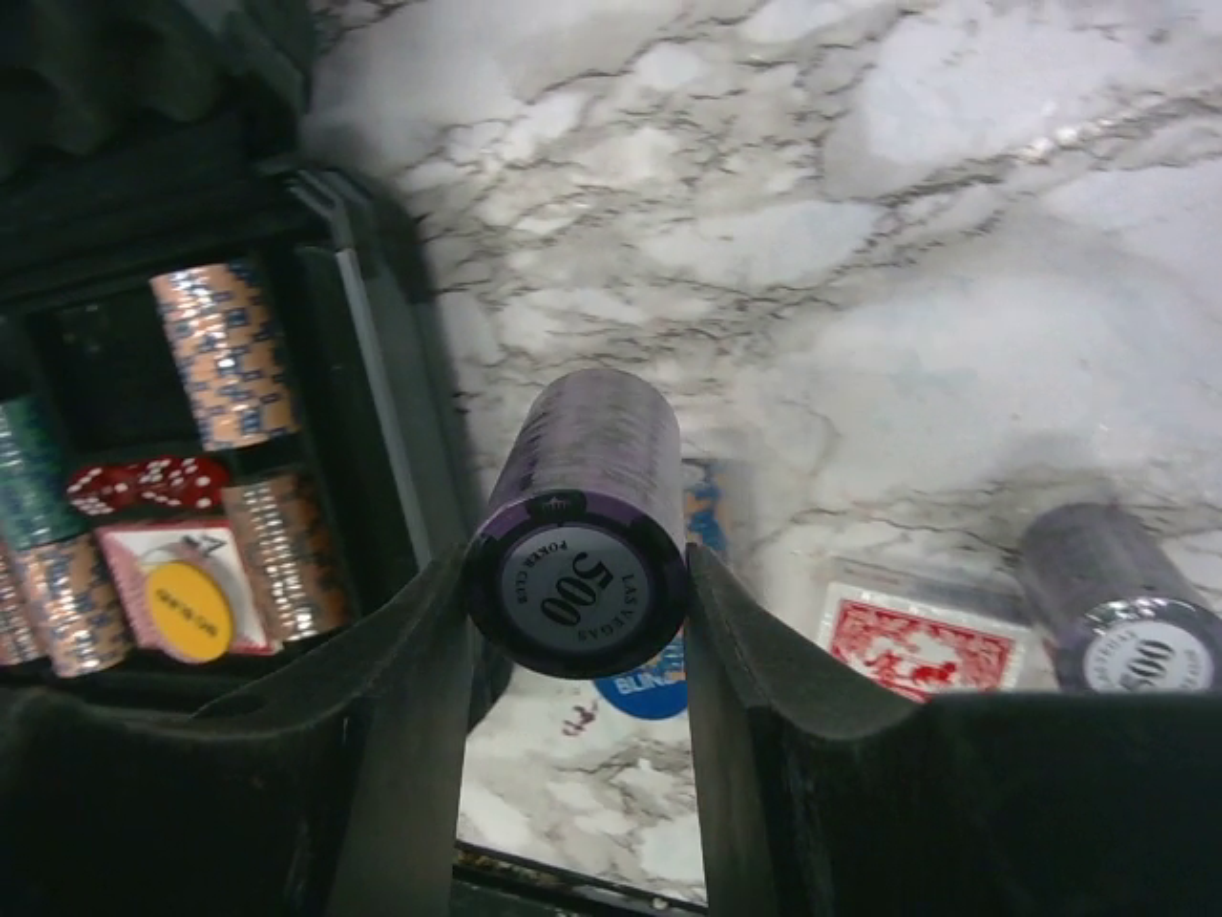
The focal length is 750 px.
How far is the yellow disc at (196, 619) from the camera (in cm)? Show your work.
True size ~ 4.8 cm
Opposite edges: (161, 564), (219, 656)
Apparent size = sqrt((219 - 161)**2 + (656 - 564)**2) = 109 px
Depth = focal length * true size / apparent size = 750 * 4.8 / 109 = 33.0 cm
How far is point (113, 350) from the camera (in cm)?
34.6
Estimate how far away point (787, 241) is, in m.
0.24
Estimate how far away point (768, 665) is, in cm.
8.6
